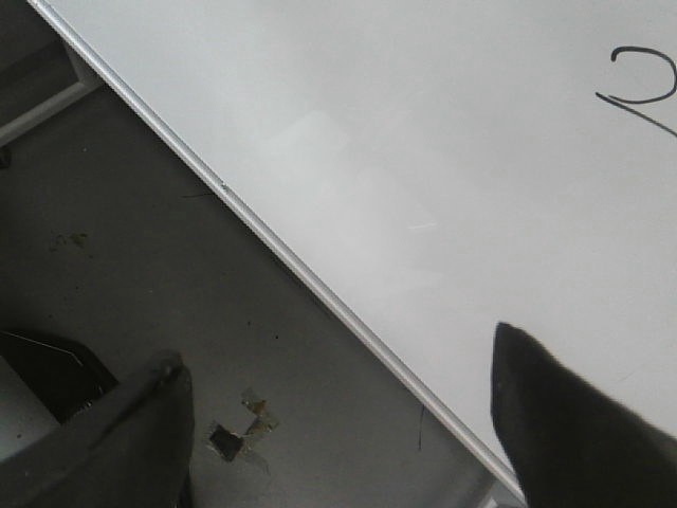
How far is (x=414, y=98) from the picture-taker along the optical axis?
38.7 cm

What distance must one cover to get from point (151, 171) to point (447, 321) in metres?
1.001

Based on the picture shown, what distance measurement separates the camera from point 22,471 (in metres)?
0.070

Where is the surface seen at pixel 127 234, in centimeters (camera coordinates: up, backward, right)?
(1.7, -119.9, -47.6)

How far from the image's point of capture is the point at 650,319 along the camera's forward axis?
0.362 m

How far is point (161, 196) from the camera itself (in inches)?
48.93

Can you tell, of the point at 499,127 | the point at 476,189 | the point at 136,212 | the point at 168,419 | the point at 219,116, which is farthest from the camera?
the point at 136,212

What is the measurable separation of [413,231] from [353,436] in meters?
0.840

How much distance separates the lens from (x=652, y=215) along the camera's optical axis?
337 millimetres

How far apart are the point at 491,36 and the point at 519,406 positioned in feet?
0.994

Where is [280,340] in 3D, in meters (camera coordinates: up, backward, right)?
(-0.222, -1.179, -0.123)

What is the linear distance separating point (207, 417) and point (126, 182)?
0.573m

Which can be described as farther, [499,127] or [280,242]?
[280,242]

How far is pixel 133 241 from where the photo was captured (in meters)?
1.196

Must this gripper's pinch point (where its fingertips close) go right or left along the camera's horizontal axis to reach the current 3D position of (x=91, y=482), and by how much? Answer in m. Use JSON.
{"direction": "left", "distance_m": 0.036}

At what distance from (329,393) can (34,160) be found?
85.8 centimetres

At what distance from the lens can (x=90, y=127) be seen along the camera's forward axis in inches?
49.61

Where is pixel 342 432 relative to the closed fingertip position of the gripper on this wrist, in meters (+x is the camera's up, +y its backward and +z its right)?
(-0.385, -1.029, 0.012)

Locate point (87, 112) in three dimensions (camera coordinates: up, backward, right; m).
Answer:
(0.312, -1.268, -0.599)

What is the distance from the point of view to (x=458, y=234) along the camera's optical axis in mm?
410

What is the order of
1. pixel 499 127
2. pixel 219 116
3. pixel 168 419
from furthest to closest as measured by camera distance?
pixel 219 116
pixel 499 127
pixel 168 419

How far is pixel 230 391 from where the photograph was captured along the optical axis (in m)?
1.123

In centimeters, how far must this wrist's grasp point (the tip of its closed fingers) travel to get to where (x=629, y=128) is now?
29.4

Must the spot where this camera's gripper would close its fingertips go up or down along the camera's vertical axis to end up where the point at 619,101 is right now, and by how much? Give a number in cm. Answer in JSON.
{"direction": "up", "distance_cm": 11.8}

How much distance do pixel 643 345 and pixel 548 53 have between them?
8.36 inches

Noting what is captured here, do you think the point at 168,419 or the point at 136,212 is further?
the point at 136,212

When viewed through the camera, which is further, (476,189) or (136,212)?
(136,212)
